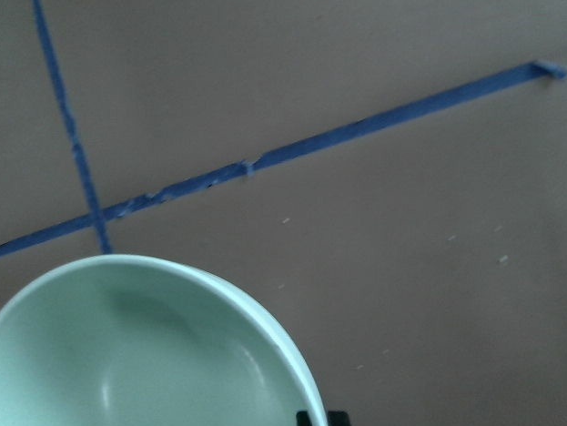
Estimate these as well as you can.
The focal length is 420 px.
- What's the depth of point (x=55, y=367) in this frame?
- Approx. 19.9 centimeters
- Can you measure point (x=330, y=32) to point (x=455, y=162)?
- Approx. 11.1 centimeters
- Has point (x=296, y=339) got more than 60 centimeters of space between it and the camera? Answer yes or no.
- No
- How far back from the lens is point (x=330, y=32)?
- Approx. 26.3 centimeters
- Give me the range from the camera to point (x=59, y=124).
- Approx. 32.3 centimeters
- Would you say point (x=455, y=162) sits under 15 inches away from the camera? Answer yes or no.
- Yes
